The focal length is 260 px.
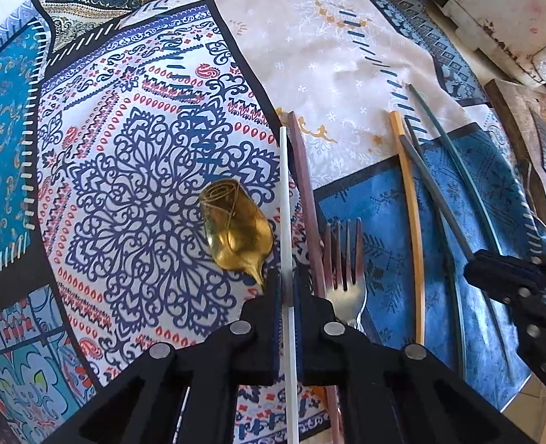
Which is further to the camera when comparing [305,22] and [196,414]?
[305,22]

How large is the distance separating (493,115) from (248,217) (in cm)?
25.3

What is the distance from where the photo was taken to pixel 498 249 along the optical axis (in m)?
0.152

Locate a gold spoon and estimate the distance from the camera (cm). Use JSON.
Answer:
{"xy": [235, 231], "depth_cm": 12.4}

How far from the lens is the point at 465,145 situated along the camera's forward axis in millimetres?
161

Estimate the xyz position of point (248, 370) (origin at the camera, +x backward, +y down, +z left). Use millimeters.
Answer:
(-67, 43, 8)

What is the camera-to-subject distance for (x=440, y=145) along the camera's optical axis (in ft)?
0.533

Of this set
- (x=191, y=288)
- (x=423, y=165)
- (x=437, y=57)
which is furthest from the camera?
(x=437, y=57)

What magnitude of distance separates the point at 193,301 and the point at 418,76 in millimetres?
231

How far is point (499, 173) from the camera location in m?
0.152

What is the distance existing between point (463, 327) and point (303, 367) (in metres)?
0.153

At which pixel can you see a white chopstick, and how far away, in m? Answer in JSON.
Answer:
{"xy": [285, 201], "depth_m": 0.128}

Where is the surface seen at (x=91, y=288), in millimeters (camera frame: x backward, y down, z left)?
(-123, 40, 107)

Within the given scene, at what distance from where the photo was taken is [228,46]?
156 millimetres

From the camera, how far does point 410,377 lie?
54mm

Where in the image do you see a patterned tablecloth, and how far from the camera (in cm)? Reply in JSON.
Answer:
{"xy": [152, 176], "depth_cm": 13.7}

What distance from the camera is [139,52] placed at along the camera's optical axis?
0.149 metres

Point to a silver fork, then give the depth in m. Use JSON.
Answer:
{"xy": [346, 274], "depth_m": 0.139}

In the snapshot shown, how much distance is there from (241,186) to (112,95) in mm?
116

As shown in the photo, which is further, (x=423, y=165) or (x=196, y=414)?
(x=423, y=165)

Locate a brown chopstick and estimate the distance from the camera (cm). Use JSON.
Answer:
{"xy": [305, 193], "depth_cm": 14.1}

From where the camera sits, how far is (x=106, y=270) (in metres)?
0.126
